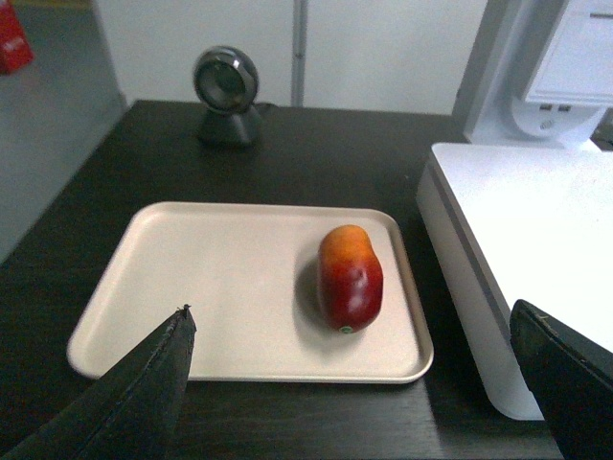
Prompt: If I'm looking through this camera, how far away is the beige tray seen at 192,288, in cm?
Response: 37.1 cm.

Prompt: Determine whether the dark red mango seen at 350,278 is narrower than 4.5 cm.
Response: No.

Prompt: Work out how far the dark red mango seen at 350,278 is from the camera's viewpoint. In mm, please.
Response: 319 mm.

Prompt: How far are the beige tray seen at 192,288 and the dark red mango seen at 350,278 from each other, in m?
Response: 0.157 m.

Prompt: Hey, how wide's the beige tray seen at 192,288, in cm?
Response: 29.9 cm.

